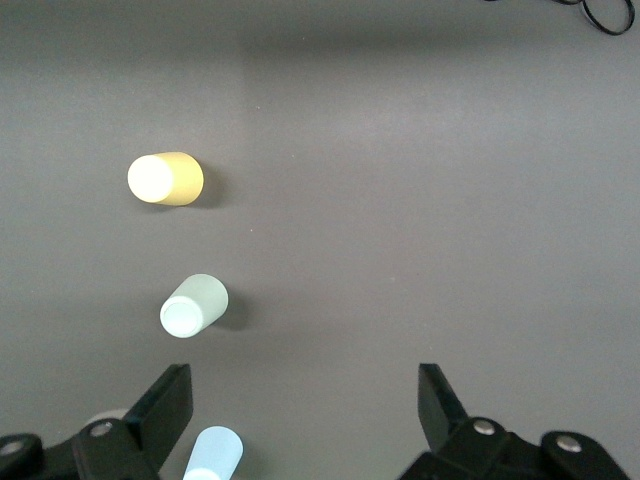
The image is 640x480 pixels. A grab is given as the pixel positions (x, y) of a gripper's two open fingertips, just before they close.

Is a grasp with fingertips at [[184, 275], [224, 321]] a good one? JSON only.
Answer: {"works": false, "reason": "slips"}

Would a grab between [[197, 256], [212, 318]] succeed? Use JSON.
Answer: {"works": false, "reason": "finger_hits_object"}

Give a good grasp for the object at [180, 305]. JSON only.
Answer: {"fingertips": [[170, 286], [214, 329]]}

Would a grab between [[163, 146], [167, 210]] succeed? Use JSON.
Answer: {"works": true}

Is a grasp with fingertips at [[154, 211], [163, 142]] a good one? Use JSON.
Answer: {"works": true}

